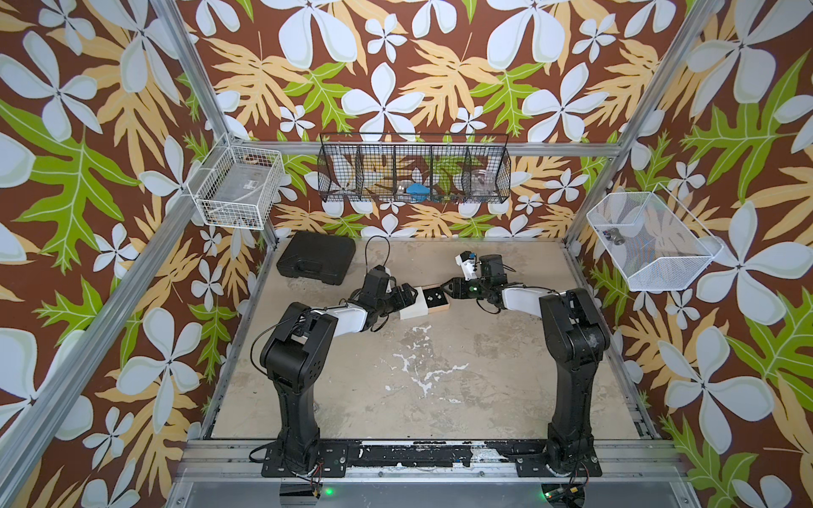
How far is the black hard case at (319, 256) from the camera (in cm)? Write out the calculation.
Endpoints: (285, 249), (353, 262)
Actual size ≈ 24.9 cm
Apparent size = √((353 - 285)² + (262 - 249)²) = 69 px
Focal length ≈ 310 px
Distance = focal length × actual size / apparent size = 310 × 24.9 / 69 = 111.9 cm
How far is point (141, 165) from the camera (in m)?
0.64
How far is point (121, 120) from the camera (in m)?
0.60
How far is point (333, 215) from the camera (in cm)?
118.6
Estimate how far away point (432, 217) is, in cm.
118.6
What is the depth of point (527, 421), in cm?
82.1
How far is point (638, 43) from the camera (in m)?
0.76
